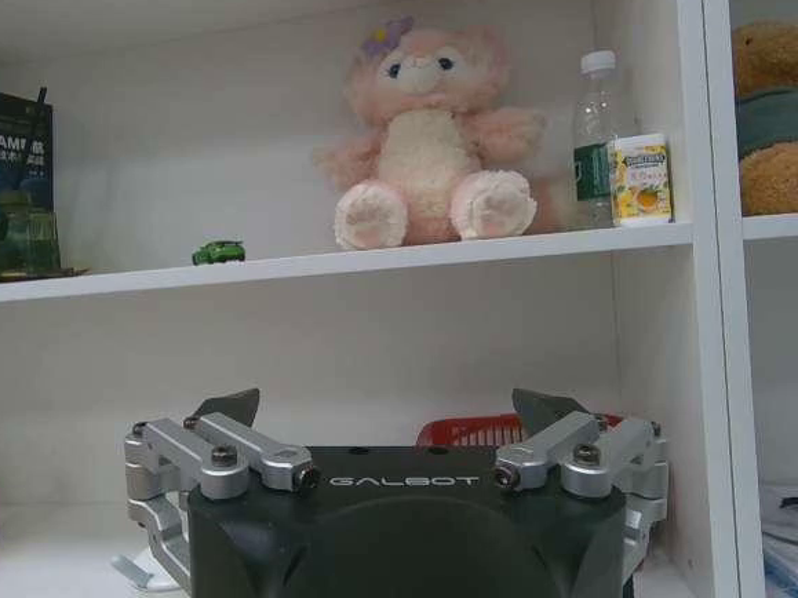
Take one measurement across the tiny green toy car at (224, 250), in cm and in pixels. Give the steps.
Actual size ≈ 5.6 cm
Edges: (194, 254), (245, 249)
Size in pixels = √((245 - 194)² + (254 - 249)²) = 51 px
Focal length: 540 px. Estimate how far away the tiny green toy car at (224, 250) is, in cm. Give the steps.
Depth = focal length · actual size / size in pixels = 540 · 5.6 / 51 = 59.3 cm
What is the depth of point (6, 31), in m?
0.690
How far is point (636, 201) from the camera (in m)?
0.475
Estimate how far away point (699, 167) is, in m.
0.437
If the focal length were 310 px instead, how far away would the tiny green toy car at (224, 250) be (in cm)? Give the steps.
Depth = focal length · actual size / size in pixels = 310 · 5.6 / 51 = 34.0 cm
